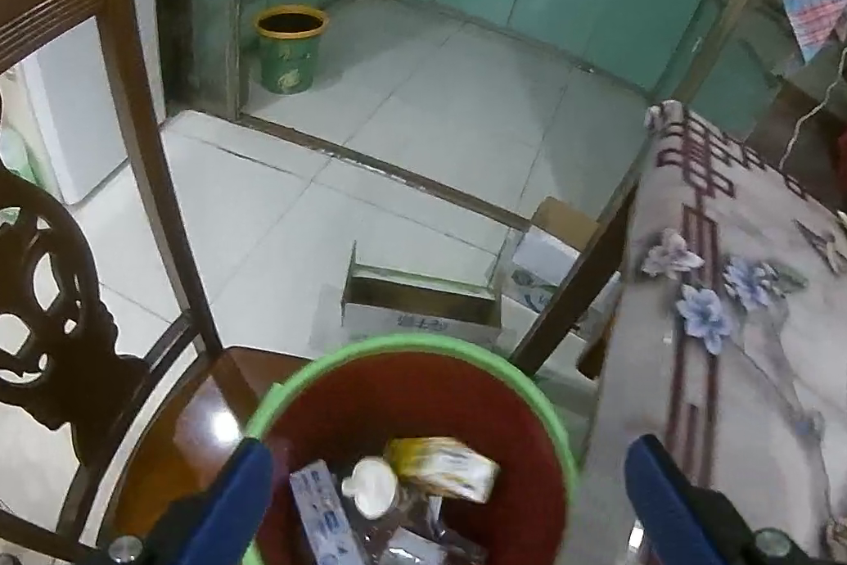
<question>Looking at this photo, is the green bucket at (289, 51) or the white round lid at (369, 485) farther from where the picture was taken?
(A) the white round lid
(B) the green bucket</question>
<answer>B</answer>
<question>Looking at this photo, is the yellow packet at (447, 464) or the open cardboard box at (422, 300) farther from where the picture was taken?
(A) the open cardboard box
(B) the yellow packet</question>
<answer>A</answer>
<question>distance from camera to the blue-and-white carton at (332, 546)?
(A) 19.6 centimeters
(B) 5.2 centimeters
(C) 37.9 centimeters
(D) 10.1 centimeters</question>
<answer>C</answer>
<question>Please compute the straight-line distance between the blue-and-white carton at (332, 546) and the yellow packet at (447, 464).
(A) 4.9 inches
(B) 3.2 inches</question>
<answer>A</answer>
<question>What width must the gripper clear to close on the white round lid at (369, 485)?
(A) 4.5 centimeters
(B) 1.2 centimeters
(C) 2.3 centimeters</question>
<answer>A</answer>
